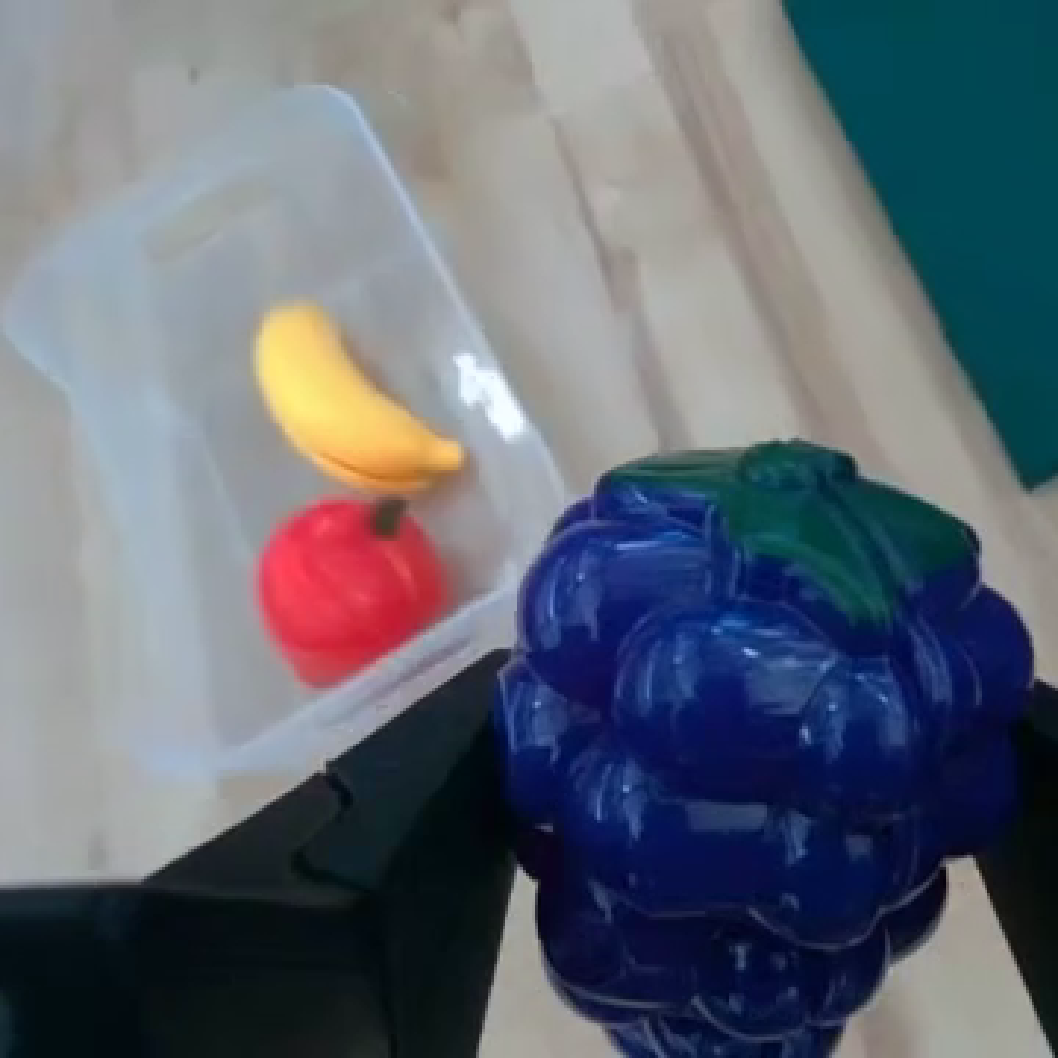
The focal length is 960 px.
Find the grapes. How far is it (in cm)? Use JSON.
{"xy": [765, 733], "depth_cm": 7.2}
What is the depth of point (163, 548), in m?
0.362
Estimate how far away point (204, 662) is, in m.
0.343
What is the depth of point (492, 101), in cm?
38.7
